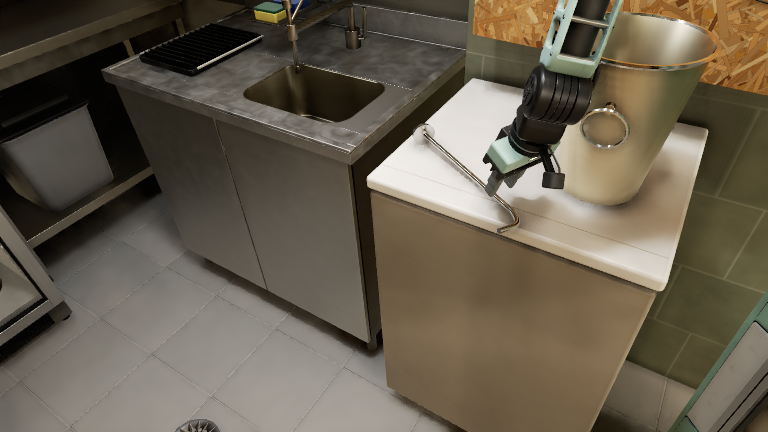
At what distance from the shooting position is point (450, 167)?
988 mm

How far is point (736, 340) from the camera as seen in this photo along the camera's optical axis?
79.9 cm

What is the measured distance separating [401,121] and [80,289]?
152.8 cm

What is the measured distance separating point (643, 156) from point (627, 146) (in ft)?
0.14

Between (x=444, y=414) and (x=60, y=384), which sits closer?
(x=444, y=414)

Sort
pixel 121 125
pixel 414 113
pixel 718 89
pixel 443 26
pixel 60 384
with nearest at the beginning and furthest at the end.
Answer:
pixel 718 89, pixel 414 113, pixel 443 26, pixel 60 384, pixel 121 125

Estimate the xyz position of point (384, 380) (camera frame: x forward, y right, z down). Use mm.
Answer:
(1586, 2, 533)

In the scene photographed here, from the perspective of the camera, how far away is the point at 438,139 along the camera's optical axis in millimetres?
1069

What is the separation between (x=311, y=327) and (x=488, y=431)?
724 millimetres

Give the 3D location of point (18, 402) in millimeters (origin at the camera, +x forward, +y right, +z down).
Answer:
(1590, -1187, 606)

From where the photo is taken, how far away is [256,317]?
1.80 m

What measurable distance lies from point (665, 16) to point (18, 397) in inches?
81.09

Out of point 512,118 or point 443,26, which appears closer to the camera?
point 512,118

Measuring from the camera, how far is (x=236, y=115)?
1218 millimetres

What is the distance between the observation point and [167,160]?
1595 millimetres

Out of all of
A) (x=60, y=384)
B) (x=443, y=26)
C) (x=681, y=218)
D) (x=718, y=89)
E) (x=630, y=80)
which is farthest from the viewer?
(x=60, y=384)

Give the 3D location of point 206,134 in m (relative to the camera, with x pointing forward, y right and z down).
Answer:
(1.371, -0.497, -0.228)

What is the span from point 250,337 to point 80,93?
5.092 ft

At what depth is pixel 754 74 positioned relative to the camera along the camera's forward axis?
84.0 cm

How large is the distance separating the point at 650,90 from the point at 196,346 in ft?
5.22

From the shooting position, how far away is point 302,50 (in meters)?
1.52

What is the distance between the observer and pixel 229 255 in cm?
176.4

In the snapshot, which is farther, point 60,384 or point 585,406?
point 60,384
